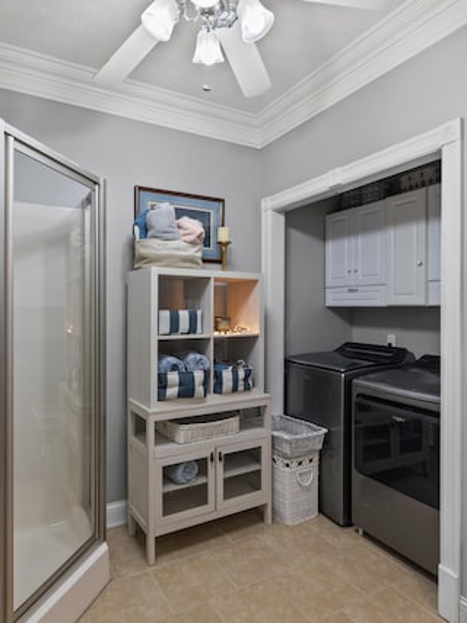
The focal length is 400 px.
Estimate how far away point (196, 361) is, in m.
2.232
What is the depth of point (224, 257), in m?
2.556
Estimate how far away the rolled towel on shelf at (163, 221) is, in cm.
223.8
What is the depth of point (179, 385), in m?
2.115
